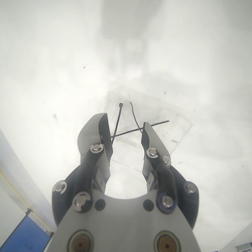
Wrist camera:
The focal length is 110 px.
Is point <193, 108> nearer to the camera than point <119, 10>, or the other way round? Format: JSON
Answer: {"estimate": "point <119, 10>"}
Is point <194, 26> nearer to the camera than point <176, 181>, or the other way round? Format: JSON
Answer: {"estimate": "point <176, 181>"}
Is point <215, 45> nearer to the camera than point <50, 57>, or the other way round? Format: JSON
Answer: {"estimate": "point <215, 45>"}
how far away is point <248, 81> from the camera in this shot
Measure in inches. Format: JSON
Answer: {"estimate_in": 4.8}
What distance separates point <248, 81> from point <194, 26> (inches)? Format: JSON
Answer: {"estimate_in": 3.5}
